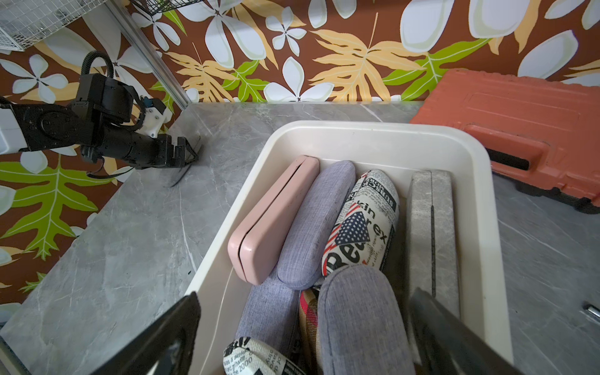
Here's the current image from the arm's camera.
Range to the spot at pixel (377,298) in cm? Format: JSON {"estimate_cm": 14.8}
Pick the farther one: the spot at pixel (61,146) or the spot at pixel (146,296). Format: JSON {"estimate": "spot at pixel (146,296)"}
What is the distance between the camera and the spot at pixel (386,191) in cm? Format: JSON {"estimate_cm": 24.2}
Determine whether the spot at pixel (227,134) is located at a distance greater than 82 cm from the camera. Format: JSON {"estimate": false}
